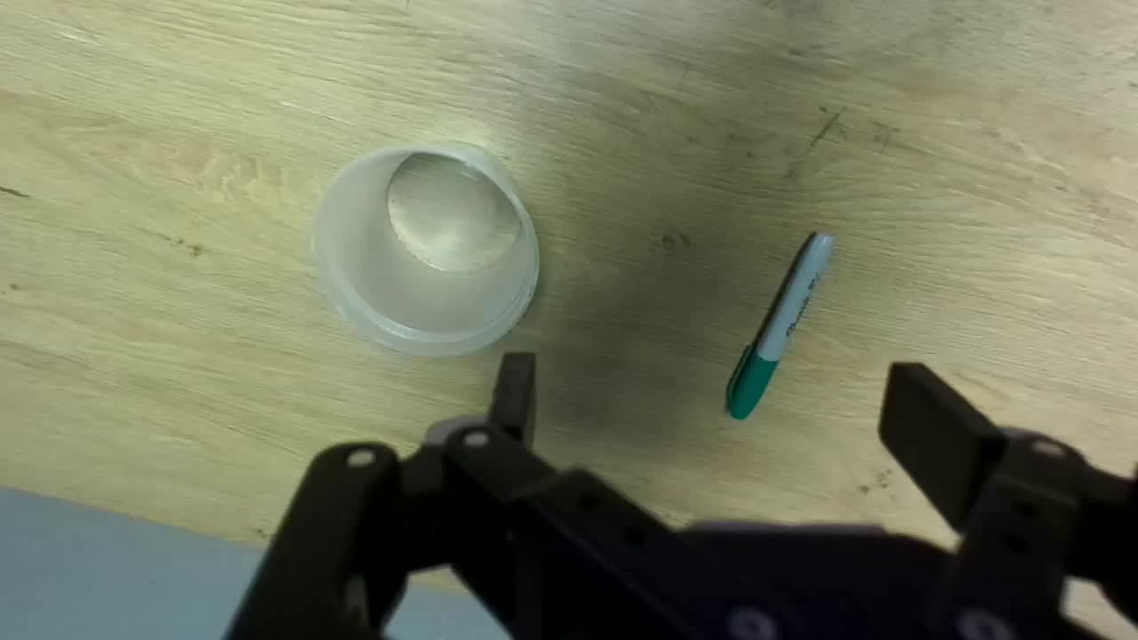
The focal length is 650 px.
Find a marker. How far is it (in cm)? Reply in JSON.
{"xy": [760, 358], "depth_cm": 42.6}
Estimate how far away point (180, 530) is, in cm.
54.1
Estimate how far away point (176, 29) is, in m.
0.364
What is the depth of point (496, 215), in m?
0.407
